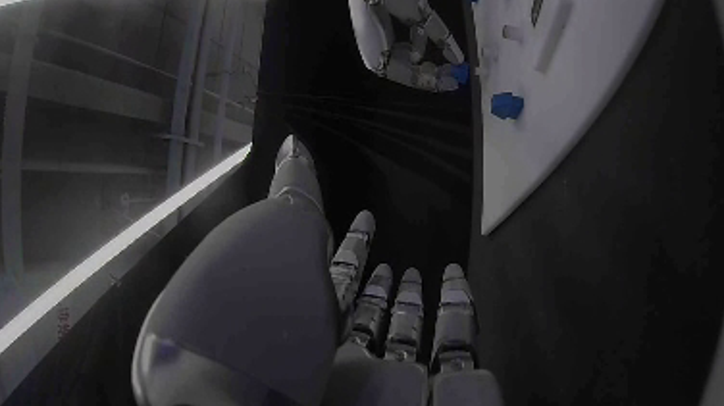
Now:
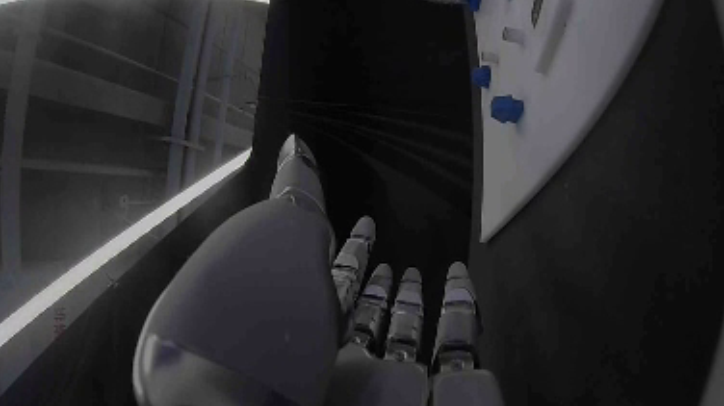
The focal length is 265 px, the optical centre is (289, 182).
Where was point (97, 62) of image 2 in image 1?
[95, 61]
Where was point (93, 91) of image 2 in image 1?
[92, 90]
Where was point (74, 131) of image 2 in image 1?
[73, 131]
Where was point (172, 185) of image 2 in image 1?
[172, 182]
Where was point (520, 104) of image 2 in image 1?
[520, 101]
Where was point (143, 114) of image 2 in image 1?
[142, 112]
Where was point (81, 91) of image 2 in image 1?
[80, 91]
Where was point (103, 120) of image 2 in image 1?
[102, 119]
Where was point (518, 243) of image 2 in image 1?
[518, 237]
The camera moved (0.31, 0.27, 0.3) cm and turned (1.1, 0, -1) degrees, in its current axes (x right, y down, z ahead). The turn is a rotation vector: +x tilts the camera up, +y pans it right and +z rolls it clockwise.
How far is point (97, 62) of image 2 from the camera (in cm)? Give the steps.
Same point in image 1: (95, 61)
Lens distortion: too large to triangulate
Depth: about 169.7 cm
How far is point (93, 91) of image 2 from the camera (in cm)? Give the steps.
Same point in image 1: (92, 90)
Lens distortion: too large to triangulate
Depth: about 155.7 cm
